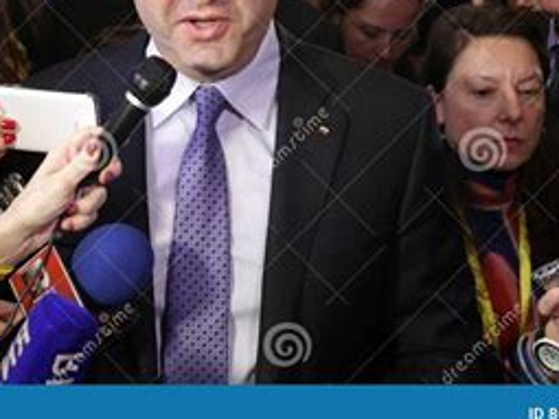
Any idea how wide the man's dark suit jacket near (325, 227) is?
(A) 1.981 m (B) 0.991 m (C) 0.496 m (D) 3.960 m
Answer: (C)
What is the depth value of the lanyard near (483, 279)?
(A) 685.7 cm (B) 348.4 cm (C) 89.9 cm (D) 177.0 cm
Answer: (D)
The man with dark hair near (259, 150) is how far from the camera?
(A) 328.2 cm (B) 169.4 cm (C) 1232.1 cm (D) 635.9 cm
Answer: (B)
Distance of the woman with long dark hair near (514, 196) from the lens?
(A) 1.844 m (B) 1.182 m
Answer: (A)
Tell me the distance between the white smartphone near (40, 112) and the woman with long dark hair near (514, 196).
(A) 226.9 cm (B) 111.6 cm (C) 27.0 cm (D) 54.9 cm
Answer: (D)
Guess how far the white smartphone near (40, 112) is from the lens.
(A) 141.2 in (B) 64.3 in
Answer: (B)
